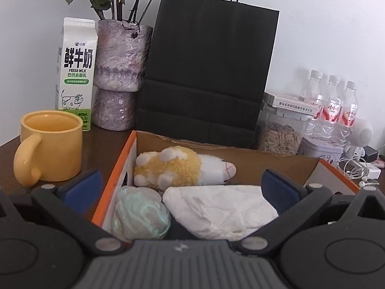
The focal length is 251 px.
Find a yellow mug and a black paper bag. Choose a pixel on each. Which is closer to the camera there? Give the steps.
Yellow mug: pixel (50, 146), depth ≈ 29.0 cm
Black paper bag: pixel (207, 67), depth ≈ 51.2 cm
Depths: 29.0 < 51.2
Closer: yellow mug
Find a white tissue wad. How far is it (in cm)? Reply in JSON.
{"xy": [222, 209], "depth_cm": 22.2}
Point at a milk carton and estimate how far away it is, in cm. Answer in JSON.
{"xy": [75, 73], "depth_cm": 46.4}
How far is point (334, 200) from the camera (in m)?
0.082
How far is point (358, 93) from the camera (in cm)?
61.0
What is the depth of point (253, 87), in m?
0.508
